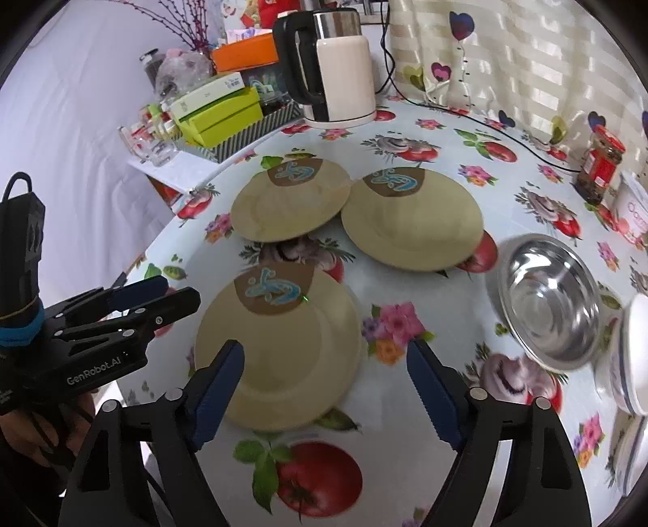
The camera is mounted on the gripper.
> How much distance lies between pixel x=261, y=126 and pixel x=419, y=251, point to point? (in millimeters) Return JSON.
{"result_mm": 407}
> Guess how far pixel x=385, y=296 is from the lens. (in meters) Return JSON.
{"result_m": 0.210}
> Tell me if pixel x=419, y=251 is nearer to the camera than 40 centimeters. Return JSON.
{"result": true}
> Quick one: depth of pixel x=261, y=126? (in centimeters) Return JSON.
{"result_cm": 42.7}
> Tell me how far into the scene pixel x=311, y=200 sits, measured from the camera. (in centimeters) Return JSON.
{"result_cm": 28.0}
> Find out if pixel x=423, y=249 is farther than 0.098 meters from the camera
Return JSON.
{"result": true}
